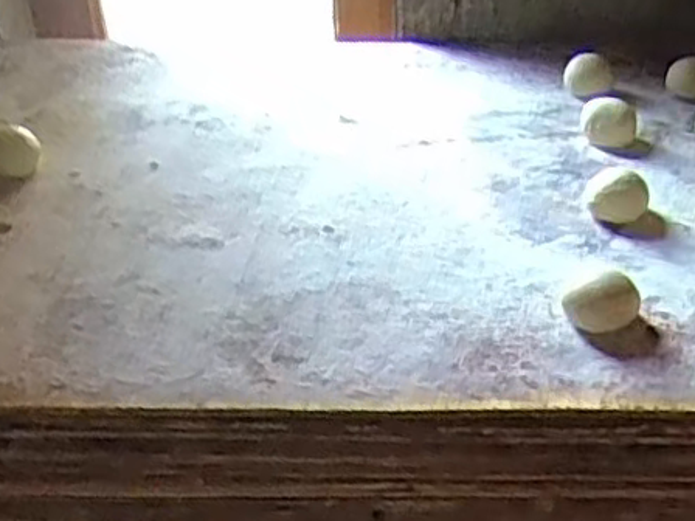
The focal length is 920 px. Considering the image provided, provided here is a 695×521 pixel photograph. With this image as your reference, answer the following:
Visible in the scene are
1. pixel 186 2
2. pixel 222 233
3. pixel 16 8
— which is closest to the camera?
pixel 222 233

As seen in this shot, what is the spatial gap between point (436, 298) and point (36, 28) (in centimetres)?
57.9

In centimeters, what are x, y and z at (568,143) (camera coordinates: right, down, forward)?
(14.3, -7.6, 59.1)

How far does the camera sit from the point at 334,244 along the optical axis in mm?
495

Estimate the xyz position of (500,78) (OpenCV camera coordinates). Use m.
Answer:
(0.116, -0.138, 0.692)

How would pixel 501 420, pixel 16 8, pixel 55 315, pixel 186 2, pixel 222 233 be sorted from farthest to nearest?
pixel 186 2
pixel 16 8
pixel 222 233
pixel 55 315
pixel 501 420

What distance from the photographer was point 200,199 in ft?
1.780

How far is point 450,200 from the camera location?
0.521m

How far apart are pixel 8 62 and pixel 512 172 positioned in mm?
417

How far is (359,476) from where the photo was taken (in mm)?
406

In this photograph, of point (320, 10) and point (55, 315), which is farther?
point (320, 10)

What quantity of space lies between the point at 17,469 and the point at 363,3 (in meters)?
0.550

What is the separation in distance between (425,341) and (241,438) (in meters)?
0.093

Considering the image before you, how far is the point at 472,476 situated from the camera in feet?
1.316

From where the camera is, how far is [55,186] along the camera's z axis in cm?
56.1

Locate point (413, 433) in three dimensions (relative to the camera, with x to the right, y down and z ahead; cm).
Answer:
(2.8, 7.4, 39.3)

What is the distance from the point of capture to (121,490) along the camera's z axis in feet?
1.370

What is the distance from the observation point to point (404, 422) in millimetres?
391

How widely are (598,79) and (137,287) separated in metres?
0.363

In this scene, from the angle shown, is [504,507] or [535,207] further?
[535,207]

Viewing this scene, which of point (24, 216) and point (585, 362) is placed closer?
point (585, 362)

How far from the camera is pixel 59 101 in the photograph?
66.5 cm

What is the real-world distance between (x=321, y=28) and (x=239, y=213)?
436 millimetres
